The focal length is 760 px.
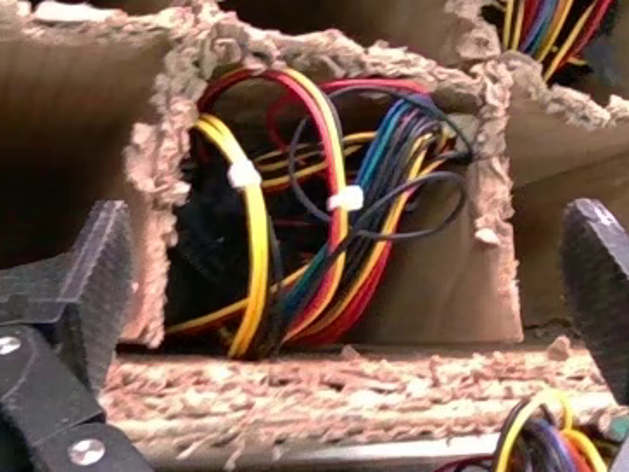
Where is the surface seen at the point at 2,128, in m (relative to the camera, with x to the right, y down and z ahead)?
(-0.103, -0.035, 0.244)

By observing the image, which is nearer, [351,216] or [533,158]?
[351,216]

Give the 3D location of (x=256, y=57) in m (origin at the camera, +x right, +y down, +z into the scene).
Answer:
(-0.016, -0.047, 0.198)

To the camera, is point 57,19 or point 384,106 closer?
point 57,19

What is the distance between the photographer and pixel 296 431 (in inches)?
6.53

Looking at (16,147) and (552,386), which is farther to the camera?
(16,147)

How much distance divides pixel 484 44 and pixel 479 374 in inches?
4.09

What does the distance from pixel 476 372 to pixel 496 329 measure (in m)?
0.028

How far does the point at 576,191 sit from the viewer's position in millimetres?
315

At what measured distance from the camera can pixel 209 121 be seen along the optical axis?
0.192 metres

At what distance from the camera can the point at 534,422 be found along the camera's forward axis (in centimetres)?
17.8

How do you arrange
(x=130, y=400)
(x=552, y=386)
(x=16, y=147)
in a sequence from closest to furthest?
(x=130, y=400) → (x=552, y=386) → (x=16, y=147)

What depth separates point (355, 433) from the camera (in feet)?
0.566

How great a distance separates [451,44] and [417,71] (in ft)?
0.087

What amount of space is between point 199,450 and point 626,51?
9.12 inches

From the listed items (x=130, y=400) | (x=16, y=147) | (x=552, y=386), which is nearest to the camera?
(x=130, y=400)

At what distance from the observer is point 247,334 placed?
0.186m

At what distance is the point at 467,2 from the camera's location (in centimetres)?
23.6

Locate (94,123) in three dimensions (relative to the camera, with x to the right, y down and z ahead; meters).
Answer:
(-0.070, -0.036, 0.237)

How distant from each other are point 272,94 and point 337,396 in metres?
0.086

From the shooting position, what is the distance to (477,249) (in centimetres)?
22.5

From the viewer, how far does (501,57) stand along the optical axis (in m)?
0.235

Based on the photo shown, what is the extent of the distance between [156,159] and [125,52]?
0.030 metres
